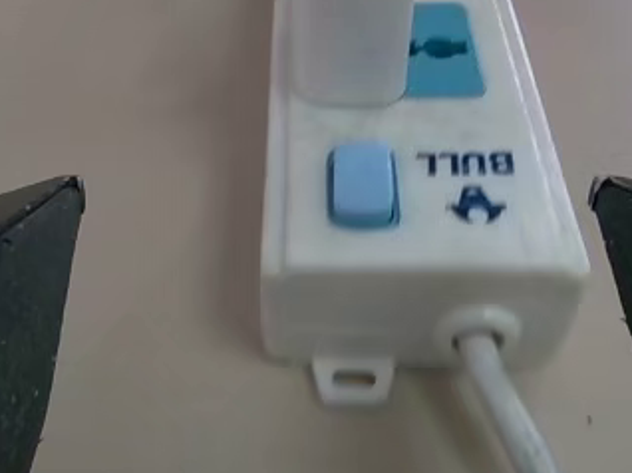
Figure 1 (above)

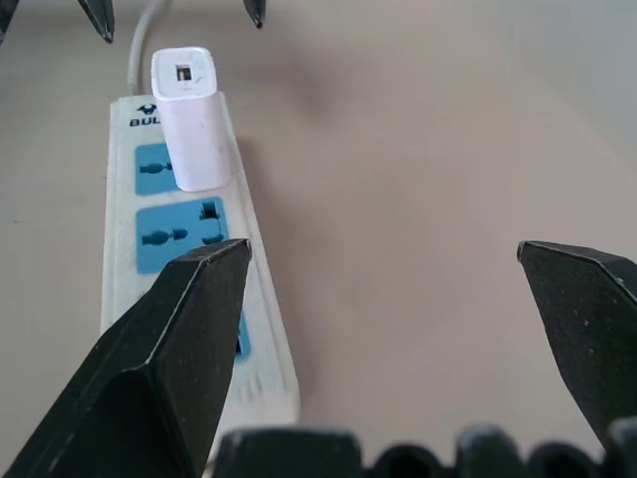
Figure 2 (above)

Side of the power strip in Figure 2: left.
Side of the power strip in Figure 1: right.
